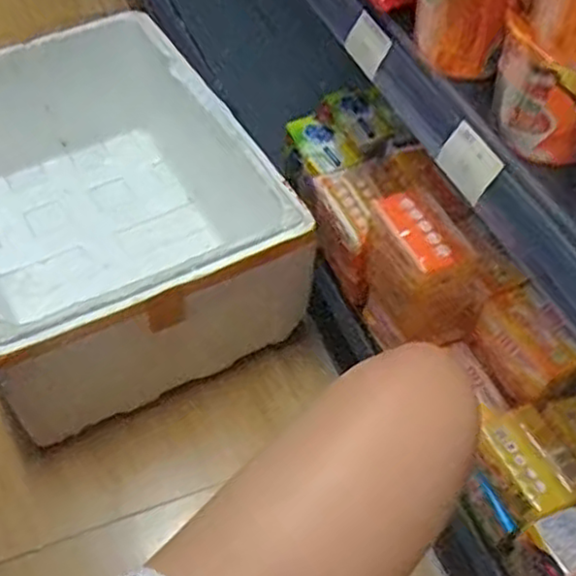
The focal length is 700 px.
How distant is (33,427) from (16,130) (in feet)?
2.175

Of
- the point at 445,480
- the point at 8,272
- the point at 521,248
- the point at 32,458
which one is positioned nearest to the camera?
the point at 445,480

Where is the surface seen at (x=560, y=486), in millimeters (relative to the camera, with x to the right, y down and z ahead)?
(265, 195, 687)

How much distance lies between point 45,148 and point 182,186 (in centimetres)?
35.4

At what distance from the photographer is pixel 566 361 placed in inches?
30.57

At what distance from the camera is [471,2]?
697mm

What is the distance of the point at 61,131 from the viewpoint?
4.590 feet

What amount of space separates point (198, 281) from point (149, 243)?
34.6 centimetres

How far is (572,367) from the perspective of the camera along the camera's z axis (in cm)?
77.4

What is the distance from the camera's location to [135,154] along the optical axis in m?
1.273

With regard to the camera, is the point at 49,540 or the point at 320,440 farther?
the point at 49,540

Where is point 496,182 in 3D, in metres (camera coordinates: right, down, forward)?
(0.190, -0.094, 0.668)

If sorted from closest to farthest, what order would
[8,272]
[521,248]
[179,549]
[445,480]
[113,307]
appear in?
[179,549] < [445,480] < [521,248] < [113,307] < [8,272]

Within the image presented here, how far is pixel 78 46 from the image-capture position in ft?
4.085

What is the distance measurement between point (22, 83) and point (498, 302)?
903 mm

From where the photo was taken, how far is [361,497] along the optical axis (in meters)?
0.460

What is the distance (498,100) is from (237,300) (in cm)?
41.4

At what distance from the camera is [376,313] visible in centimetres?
90.9

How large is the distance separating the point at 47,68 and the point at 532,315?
928mm

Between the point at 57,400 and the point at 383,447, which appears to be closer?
the point at 383,447

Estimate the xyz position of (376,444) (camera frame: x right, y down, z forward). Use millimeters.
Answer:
(60, 106, 468)

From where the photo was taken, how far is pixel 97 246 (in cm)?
115.3
